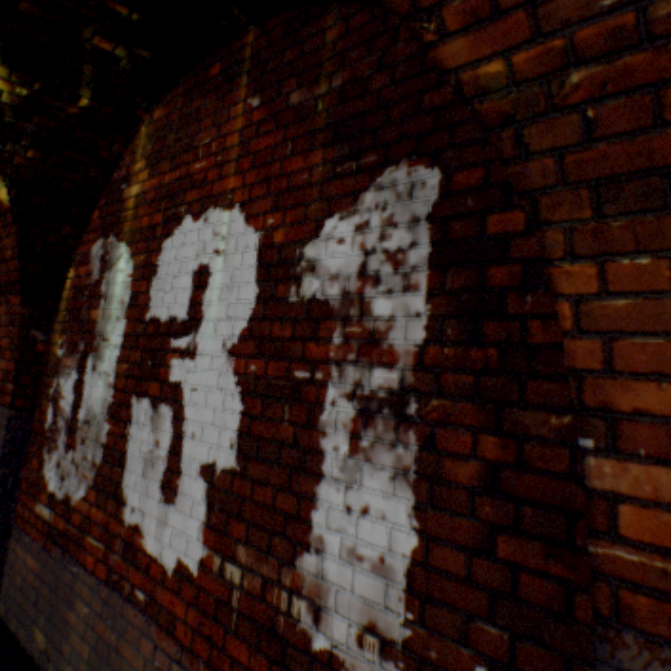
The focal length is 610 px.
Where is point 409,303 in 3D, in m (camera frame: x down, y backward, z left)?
(-0.14, -2.34, -0.26)

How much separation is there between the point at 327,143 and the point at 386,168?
16.7 inches

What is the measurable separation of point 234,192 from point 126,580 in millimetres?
2258

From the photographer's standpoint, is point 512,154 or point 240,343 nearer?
point 512,154

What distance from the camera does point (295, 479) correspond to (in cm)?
265

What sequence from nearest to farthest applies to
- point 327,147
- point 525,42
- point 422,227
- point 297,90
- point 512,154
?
point 525,42, point 512,154, point 422,227, point 327,147, point 297,90

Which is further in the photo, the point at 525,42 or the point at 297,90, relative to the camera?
the point at 297,90

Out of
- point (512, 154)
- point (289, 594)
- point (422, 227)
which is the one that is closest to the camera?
point (512, 154)

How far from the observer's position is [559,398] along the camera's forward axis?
6.31 ft

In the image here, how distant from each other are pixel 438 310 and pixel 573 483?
69 cm

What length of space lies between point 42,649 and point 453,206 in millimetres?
3945

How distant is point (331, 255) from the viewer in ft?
8.76

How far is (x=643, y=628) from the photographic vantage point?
152cm

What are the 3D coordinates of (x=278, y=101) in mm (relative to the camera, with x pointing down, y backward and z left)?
(-1259, -3106, 310)

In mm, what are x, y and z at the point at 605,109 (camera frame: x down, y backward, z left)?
(-545, -1479, -629)

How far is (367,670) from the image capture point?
2.28m

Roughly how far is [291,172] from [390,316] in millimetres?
1011

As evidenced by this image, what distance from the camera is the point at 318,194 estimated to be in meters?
2.78

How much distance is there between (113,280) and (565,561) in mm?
3406

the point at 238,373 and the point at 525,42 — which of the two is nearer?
the point at 525,42

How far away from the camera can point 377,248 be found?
2.49m

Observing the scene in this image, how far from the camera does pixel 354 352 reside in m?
2.50

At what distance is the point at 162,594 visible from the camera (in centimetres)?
321
